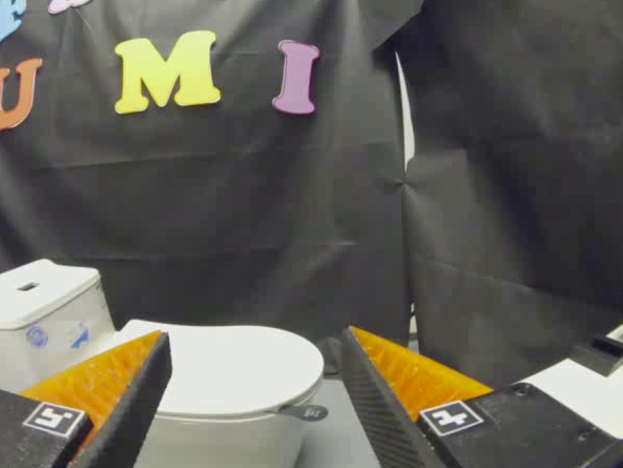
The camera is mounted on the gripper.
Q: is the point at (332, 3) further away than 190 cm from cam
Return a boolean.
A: False
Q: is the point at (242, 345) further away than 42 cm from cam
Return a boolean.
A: True
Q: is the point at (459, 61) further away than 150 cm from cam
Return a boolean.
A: False
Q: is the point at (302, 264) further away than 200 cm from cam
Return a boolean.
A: False
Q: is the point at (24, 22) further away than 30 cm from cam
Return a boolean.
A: True
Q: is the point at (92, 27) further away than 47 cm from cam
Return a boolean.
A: True
